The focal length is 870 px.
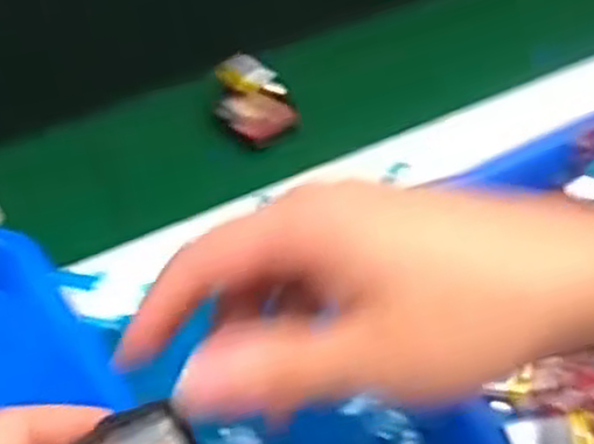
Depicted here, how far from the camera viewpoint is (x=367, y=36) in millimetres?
1011

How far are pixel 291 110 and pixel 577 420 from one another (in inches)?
8.65

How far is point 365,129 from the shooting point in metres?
1.047

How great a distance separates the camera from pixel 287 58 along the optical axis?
3.273 ft

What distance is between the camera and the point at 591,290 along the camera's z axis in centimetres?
23.6

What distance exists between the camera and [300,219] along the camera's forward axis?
25.9cm

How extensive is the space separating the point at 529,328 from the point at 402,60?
816mm

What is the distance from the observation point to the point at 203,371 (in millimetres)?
243

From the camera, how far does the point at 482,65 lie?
1.019m

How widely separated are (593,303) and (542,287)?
1.4cm

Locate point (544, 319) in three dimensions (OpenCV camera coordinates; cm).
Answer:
(6.8, 2.7, 23.9)

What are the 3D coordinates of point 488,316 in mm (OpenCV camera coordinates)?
(53, 26, 242)

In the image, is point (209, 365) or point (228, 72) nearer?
point (209, 365)

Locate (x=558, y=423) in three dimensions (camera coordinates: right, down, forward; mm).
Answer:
(109, 84, 360)

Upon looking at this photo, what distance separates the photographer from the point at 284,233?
260 millimetres

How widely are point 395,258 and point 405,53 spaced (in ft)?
2.631

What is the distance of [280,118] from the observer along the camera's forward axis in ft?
1.551

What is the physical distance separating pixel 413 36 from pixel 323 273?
803 millimetres

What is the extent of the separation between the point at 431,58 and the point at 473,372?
0.822m
